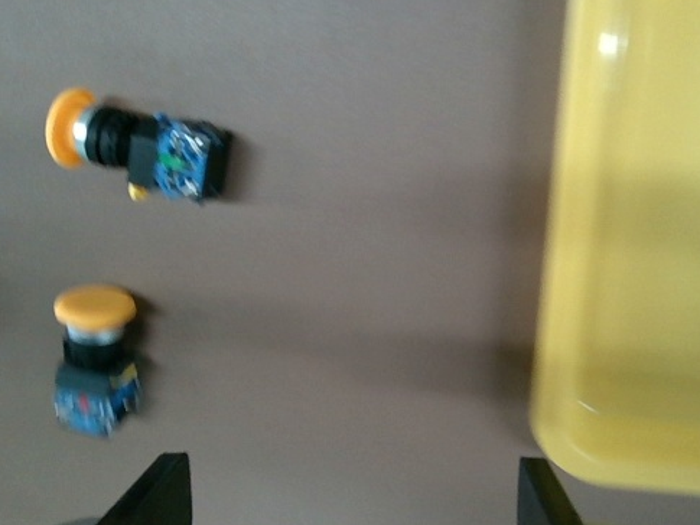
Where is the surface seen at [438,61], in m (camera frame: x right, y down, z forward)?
(0.041, -0.093, 0.255)

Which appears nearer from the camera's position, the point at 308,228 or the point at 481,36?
the point at 481,36

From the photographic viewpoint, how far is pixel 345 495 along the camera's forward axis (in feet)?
1.10

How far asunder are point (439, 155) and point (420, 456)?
0.17m

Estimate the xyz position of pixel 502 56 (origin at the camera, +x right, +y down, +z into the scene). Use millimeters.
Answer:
(69, -93, 248)

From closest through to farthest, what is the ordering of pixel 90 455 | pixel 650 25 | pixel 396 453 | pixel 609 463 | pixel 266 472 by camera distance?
pixel 650 25, pixel 609 463, pixel 396 453, pixel 266 472, pixel 90 455

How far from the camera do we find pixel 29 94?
1.006 ft

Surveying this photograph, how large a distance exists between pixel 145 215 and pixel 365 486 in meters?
0.20

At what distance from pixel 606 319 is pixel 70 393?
0.957 ft

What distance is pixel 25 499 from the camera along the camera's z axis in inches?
15.48

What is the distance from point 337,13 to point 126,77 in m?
0.11

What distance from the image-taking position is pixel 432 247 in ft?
0.92

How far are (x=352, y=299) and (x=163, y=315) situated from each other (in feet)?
0.37

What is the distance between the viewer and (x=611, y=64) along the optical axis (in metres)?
0.24

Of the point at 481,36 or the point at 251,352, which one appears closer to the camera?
the point at 481,36

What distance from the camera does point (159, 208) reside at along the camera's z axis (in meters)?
0.31

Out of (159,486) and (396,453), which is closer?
(159,486)

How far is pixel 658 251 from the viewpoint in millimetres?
254

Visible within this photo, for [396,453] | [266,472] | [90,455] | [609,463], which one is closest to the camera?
[609,463]

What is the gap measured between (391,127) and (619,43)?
0.353 feet

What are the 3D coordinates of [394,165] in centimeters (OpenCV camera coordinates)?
(2.2, -4.8, 27.3)

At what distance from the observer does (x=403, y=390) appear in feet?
1.01

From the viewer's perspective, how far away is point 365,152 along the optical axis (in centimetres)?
27.5
